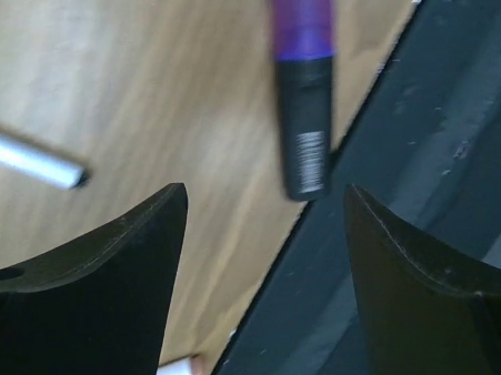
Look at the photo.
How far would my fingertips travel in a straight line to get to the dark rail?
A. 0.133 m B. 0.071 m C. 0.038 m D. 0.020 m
A. 0.133 m
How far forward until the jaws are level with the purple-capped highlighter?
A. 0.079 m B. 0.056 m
B. 0.056 m
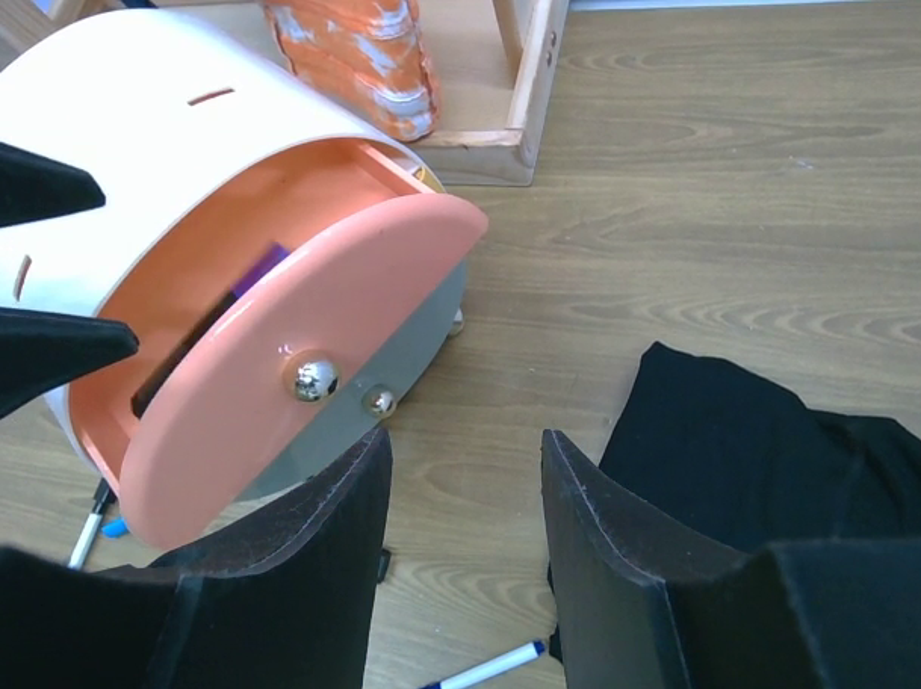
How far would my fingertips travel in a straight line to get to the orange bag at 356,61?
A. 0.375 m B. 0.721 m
A. 0.375 m
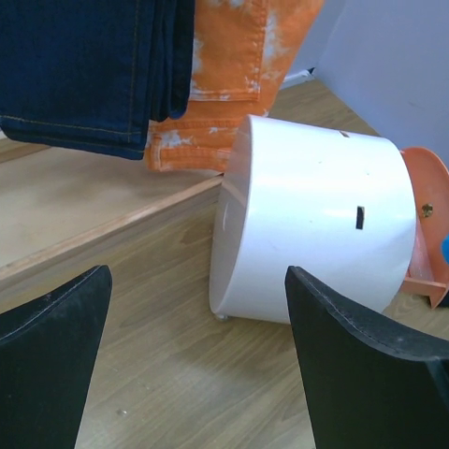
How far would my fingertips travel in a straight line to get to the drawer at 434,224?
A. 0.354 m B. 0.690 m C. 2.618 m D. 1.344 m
A. 0.354 m
